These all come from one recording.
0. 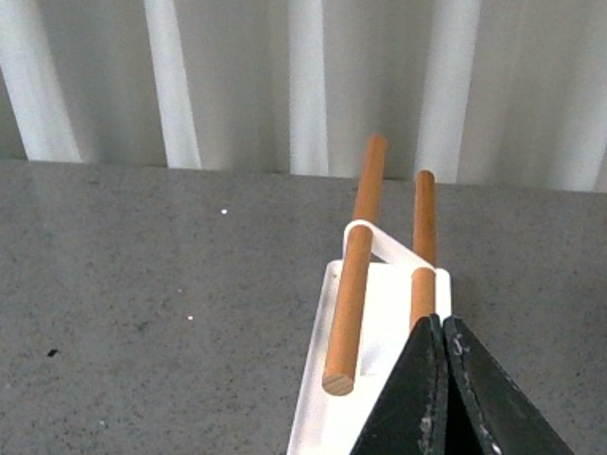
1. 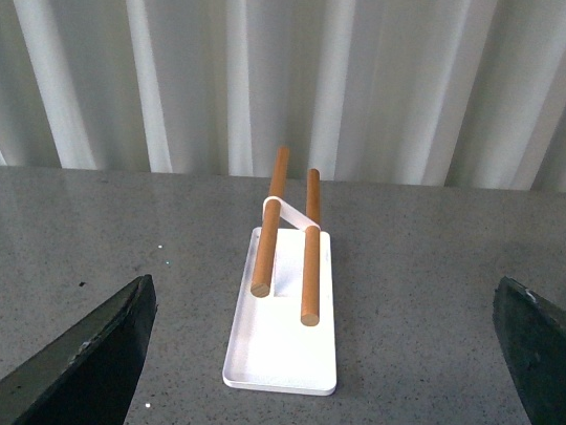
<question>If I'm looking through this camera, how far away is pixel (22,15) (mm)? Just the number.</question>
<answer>587</answer>
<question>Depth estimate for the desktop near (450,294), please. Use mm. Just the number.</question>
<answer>504</answer>
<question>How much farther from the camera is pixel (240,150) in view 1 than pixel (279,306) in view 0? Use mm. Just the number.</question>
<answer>191</answer>
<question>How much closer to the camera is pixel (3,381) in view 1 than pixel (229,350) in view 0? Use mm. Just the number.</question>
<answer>422</answer>
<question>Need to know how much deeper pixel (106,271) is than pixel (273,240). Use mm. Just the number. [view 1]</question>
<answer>162</answer>
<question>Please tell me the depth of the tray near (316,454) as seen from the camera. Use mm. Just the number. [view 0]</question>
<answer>404</answer>
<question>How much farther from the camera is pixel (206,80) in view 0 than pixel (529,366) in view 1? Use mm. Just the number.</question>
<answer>574</answer>
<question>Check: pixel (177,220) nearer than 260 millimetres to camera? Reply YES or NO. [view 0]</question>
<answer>NO.</answer>
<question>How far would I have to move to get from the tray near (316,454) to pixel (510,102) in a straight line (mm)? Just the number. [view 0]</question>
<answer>430</answer>
